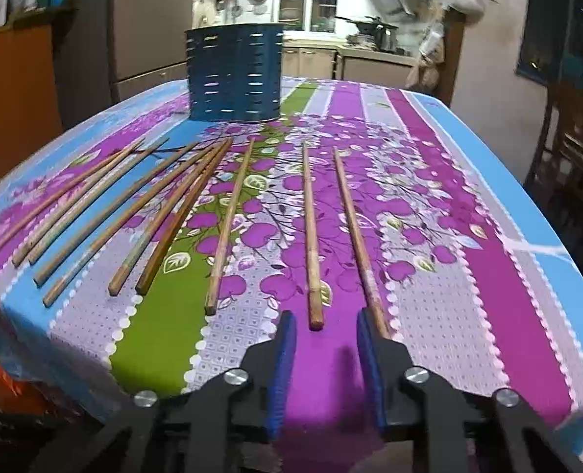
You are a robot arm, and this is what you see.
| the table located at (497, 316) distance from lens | 14.3 centimeters. |
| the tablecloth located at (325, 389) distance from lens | 11.8 centimeters. |
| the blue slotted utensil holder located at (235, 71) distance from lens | 35.1 centimeters. |
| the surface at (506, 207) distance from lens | 24.1 centimeters. |
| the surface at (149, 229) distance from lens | 20.1 centimeters. |
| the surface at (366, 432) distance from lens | 10.2 centimeters. |
